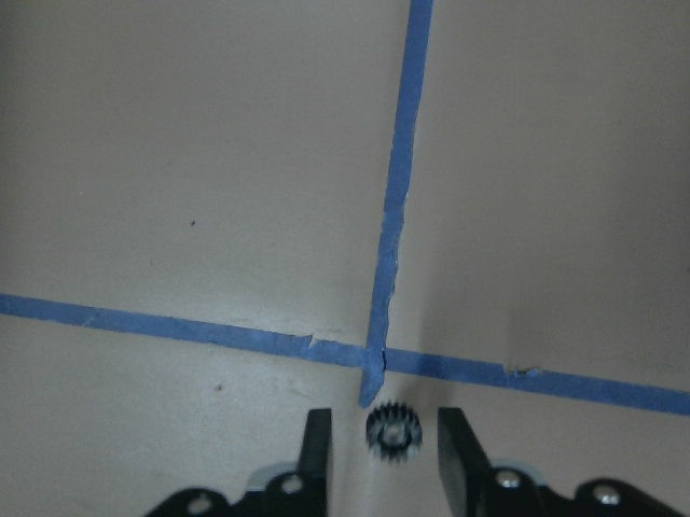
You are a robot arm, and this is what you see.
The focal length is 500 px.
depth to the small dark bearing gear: 21.2 cm.
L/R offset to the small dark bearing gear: Right by 0.8 cm.
